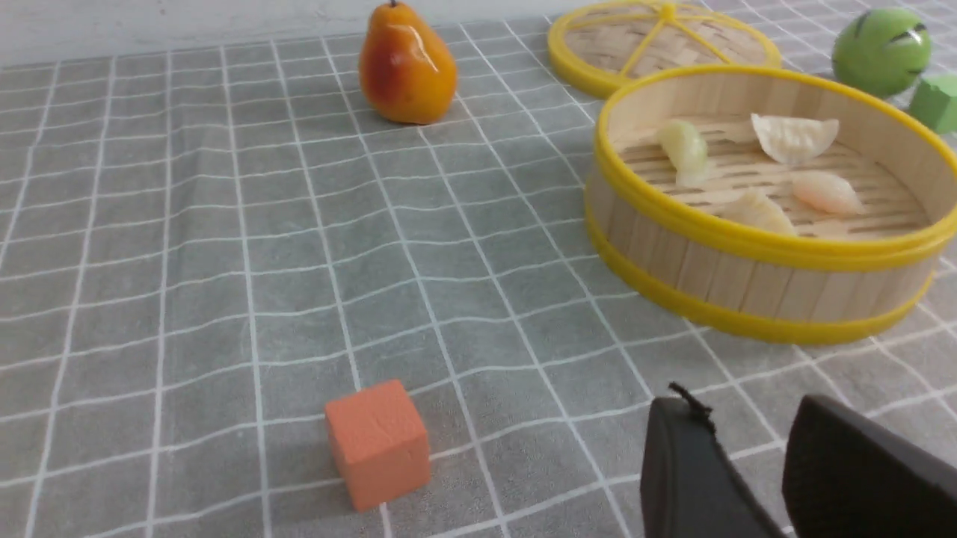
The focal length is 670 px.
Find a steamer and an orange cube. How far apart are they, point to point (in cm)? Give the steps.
Steamer: at (762, 276), depth: about 35.4 cm
Orange cube: at (377, 443), depth: about 27.6 cm
Offset across the image: about 20.1 cm
Depth offset = 35.4 - 27.6 = 7.8 cm
Distance = sqrt(offset across the image^2 + depth offset^2) = sqrt(20.1^2 + 7.8^2) = 21.6 cm
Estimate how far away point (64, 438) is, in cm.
31.3
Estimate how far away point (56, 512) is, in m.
0.28
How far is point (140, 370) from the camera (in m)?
0.35
